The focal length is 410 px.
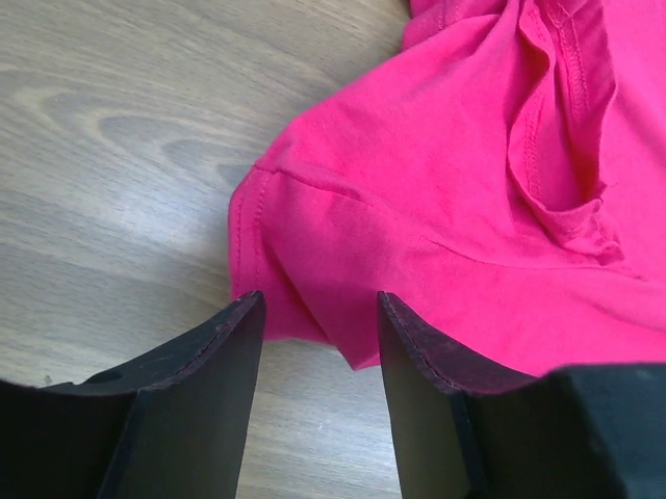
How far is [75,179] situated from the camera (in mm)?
163

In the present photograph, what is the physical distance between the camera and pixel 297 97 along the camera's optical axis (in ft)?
0.615

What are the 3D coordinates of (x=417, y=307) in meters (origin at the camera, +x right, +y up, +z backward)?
(0.034, -0.022, -0.169)

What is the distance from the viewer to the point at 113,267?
0.548ft

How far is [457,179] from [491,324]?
0.074m

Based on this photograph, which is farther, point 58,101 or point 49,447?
point 58,101

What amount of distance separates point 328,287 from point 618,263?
0.558 feet

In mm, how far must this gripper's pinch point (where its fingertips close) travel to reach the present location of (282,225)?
32

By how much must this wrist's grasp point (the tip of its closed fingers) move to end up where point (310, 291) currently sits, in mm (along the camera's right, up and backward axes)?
(-4, 2, -7)

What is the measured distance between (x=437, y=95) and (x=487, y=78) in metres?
0.036

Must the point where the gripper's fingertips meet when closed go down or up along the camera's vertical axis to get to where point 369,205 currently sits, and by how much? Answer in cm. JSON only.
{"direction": "up", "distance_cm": 3.5}

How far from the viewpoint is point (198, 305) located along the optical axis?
17.6 cm

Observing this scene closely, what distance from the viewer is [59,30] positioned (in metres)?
0.161

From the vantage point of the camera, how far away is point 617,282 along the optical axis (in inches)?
8.67

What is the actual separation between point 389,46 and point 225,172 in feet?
0.337

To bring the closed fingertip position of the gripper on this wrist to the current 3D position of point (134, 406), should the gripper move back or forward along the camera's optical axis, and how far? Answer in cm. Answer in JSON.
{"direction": "back", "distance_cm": 9.5}

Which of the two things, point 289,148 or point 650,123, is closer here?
point 289,148

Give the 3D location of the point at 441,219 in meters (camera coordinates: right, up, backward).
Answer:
(0.047, 0.016, -0.181)

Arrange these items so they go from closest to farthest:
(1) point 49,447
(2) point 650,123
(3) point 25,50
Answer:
1. (1) point 49,447
2. (3) point 25,50
3. (2) point 650,123

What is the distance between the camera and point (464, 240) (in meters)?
0.183

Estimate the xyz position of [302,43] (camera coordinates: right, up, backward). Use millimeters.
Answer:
(-16, 99, -188)

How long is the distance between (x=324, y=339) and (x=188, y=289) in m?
0.062

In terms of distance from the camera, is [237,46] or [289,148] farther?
[237,46]

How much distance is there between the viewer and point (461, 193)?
18.6cm

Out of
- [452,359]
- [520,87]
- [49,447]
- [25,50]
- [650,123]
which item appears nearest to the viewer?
[49,447]

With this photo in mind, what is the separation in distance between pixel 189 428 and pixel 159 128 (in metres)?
0.138

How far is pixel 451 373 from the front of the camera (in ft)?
0.244
